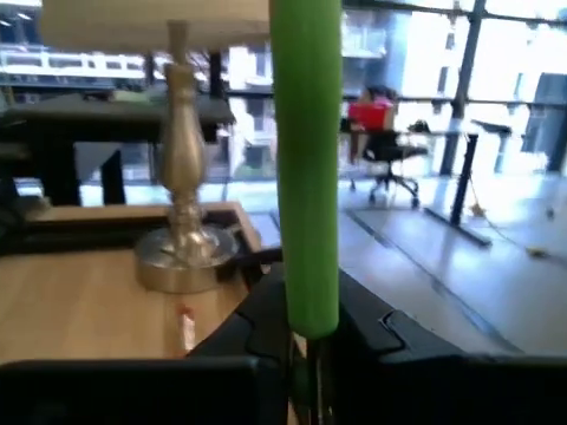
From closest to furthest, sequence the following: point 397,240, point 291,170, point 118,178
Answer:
point 291,170 → point 118,178 → point 397,240

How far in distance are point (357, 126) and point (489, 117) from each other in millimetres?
2580

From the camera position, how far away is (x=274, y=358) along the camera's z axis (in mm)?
59

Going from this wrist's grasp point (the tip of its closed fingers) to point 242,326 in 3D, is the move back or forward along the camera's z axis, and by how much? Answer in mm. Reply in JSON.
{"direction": "back", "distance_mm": 42}

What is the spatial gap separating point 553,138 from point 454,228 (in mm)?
2349

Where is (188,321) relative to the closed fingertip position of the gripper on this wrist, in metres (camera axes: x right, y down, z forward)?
(-0.103, 0.091, 0.275)

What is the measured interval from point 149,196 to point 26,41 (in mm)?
1564

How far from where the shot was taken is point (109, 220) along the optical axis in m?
0.57

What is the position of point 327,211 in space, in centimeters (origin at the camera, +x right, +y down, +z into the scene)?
(0.7, 0.0, 6.5)

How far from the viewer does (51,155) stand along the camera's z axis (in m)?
0.77

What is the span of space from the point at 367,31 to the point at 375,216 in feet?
5.95

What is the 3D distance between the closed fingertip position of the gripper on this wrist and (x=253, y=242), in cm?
42.5

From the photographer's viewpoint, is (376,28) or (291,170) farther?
(376,28)

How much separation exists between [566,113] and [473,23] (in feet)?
4.93

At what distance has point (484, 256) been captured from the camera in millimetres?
2518

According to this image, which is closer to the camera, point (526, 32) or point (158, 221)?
point (158, 221)

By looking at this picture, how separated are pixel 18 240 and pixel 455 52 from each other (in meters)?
4.22

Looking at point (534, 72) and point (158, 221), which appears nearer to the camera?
point (158, 221)

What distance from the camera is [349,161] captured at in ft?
11.56

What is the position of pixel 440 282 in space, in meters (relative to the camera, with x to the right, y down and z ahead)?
(0.870, 0.392, 2.175)

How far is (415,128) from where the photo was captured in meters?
2.39

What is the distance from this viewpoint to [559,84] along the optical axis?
4.12 metres

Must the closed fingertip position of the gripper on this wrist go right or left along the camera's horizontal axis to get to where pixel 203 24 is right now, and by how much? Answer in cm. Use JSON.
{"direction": "left", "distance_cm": 7.5}

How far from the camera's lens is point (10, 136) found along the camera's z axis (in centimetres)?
77.0

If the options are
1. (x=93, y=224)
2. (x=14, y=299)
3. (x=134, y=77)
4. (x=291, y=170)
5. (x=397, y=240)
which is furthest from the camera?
(x=134, y=77)

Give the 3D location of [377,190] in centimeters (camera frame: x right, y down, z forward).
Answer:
(88.0, -20.5, 367.0)

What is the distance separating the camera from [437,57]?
3809 millimetres
